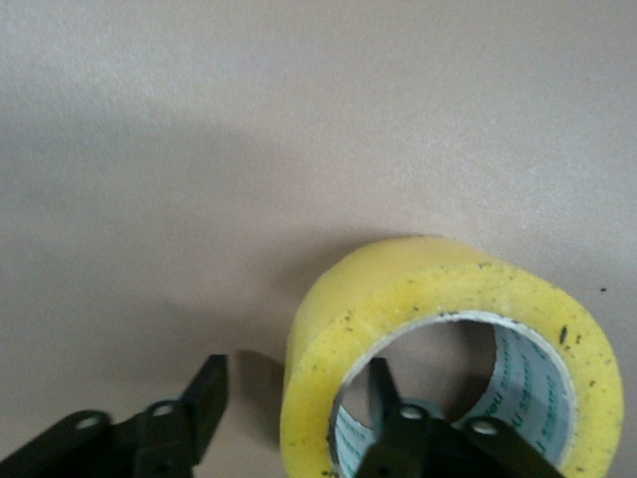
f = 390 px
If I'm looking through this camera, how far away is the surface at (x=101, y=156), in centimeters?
Roughly 14.3 centimeters from the viewpoint.

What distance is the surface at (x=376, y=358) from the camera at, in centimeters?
Close to 15.5 centimeters.

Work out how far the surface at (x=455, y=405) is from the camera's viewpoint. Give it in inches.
Approximately 6.4 inches.

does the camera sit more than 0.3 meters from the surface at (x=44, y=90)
nope

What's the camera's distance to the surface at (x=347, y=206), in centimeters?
Around 15.0 centimeters.

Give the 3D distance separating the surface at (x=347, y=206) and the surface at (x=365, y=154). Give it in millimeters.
Close to 21 millimeters.

